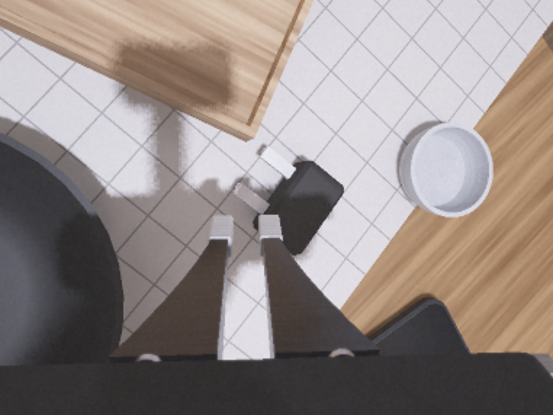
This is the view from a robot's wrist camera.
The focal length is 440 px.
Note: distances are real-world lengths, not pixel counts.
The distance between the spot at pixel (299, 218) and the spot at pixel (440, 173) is 9.6 centimetres.
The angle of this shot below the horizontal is 74 degrees.
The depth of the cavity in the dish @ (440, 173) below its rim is 1.5 centimetres.
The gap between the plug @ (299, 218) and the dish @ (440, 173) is 3.9 centimetres.
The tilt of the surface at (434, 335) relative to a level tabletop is 0 degrees.
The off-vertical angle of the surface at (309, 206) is 90 degrees.
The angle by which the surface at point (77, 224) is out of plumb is 38 degrees.
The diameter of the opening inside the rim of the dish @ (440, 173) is 4.5 centimetres.
